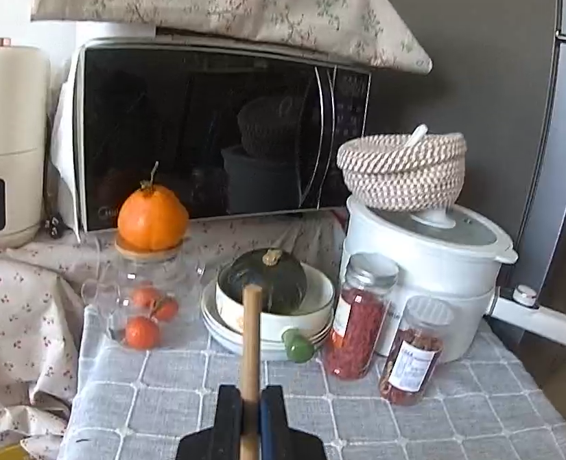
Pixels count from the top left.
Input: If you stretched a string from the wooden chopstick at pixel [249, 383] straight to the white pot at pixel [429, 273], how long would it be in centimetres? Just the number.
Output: 37.8
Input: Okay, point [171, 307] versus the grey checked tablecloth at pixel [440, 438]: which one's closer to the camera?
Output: grey checked tablecloth at pixel [440, 438]
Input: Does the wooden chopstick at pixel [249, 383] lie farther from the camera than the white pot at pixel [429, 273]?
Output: Nope
